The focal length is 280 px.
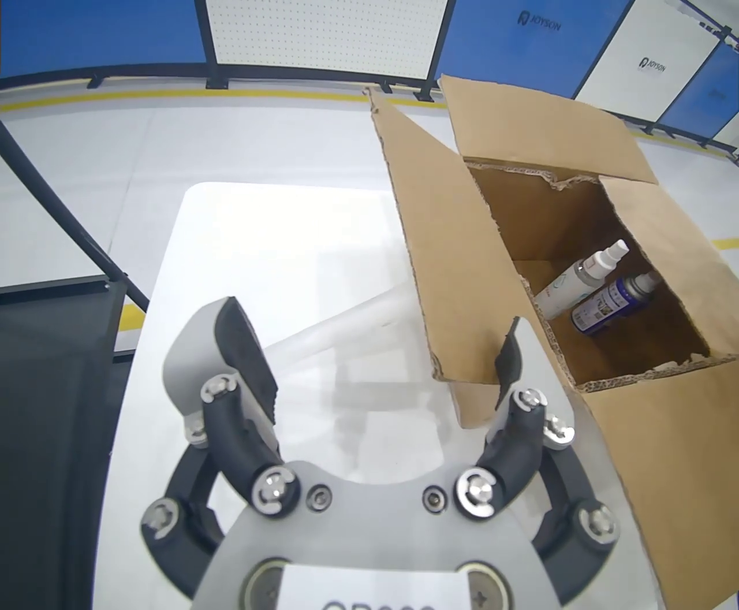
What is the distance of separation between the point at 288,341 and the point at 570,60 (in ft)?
9.814

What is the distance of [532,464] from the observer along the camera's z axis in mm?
70

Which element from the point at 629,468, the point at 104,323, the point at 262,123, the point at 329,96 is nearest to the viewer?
the point at 629,468

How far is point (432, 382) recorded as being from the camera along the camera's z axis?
1.026ft

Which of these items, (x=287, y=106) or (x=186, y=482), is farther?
(x=287, y=106)

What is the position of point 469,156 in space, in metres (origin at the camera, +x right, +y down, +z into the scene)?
(0.093, -0.147, 0.270)

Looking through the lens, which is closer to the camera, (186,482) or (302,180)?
(186,482)

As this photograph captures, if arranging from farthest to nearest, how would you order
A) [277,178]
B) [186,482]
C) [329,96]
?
[329,96] > [277,178] > [186,482]

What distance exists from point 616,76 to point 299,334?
3344 millimetres

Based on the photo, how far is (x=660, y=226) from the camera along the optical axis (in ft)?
0.956

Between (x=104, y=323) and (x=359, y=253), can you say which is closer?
(x=359, y=253)

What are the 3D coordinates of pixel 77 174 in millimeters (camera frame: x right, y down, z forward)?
(-1325, -580, 1118)

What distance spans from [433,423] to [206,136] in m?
1.785

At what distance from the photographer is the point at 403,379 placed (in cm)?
30.9

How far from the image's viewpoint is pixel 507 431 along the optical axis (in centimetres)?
8.0

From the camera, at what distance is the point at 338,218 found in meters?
0.423

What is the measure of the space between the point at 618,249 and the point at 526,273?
0.476ft

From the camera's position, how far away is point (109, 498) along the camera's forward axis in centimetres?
21.0

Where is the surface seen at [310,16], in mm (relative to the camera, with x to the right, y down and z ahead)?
(-387, -1696, 1508)

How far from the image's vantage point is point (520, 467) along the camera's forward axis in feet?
0.222

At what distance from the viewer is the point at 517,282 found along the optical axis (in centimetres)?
18.8

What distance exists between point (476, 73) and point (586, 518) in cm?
269.4

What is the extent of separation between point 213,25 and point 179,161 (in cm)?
90.2
